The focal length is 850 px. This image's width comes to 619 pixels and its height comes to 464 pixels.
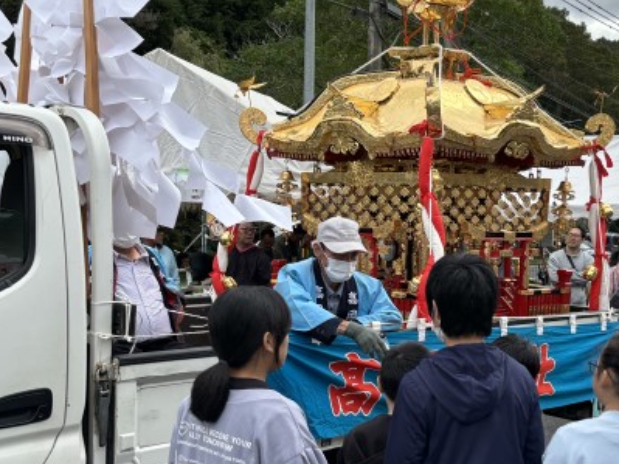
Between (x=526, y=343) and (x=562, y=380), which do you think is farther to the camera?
(x=562, y=380)

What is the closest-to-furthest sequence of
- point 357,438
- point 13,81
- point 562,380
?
point 357,438, point 13,81, point 562,380

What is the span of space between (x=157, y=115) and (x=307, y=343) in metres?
1.28

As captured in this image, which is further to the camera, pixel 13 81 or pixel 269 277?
pixel 269 277

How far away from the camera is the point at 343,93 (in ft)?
21.3

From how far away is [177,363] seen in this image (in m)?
3.31

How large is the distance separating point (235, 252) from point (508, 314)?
11.0ft

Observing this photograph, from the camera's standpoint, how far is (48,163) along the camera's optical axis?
122 inches

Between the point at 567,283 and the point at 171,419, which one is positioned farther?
the point at 567,283

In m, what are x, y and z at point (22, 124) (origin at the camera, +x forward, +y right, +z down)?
(3.04, -0.98, -0.36)

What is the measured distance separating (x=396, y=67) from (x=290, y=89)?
13.6 metres

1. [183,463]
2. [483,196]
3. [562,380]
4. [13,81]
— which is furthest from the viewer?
[483,196]

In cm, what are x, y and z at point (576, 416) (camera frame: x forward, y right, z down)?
(590, 192, 133)

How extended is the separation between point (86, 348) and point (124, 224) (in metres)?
0.95

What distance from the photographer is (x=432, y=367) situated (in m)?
2.50

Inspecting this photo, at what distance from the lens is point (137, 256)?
3992mm

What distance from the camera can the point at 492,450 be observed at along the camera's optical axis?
2.45m

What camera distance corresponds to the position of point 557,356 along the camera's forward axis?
5227 mm

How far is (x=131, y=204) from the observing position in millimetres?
4020

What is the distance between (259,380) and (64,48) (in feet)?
7.73

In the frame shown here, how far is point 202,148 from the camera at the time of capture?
40.6 ft

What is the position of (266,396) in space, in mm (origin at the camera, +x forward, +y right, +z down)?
(2227, -112, 433)

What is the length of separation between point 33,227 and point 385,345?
69.4 inches
